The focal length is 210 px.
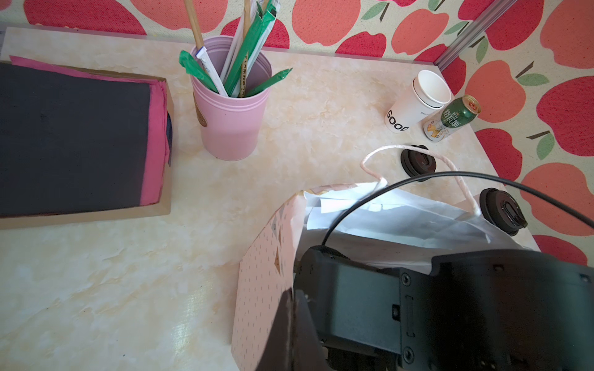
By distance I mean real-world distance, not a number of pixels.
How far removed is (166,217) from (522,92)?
965 millimetres

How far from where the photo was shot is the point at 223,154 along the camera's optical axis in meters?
0.372

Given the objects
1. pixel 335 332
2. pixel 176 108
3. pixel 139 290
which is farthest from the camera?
pixel 176 108

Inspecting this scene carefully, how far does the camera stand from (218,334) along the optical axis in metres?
0.296

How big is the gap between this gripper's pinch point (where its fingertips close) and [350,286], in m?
0.044

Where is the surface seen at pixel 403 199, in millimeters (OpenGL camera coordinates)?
(85, -13, -160)

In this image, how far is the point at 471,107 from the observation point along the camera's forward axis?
1.633ft

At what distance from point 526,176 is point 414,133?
38.2 centimetres

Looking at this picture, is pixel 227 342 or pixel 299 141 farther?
pixel 299 141

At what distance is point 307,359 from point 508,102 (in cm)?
92.3

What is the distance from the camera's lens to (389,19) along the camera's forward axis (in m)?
0.590

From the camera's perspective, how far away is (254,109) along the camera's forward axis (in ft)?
0.953

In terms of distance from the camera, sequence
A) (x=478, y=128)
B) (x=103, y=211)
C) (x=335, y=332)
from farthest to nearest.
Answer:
(x=478, y=128)
(x=103, y=211)
(x=335, y=332)

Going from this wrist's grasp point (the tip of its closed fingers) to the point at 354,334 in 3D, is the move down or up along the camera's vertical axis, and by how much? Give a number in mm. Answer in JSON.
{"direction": "down", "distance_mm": 26}

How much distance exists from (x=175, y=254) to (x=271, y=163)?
218 millimetres

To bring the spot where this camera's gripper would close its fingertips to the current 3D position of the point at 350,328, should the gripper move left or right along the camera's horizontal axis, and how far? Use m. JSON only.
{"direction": "right", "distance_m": 0.032}

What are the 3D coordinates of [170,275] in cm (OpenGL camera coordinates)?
(-17.8, -12.8, -30.4)

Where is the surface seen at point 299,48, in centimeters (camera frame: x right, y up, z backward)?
(2.0, 35.3, -59.3)

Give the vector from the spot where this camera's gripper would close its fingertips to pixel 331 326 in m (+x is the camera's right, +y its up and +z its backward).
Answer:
(0.022, -0.021, -0.016)

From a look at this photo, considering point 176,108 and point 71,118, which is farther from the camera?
point 176,108

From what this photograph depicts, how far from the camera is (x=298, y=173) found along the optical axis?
428 mm

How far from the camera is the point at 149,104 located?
1.113 feet

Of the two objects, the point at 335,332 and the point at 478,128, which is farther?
the point at 478,128

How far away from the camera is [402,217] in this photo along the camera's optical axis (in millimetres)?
174

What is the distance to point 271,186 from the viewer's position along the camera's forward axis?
1.312ft

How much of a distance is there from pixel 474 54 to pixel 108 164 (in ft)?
3.418

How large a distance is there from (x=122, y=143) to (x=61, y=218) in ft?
0.373
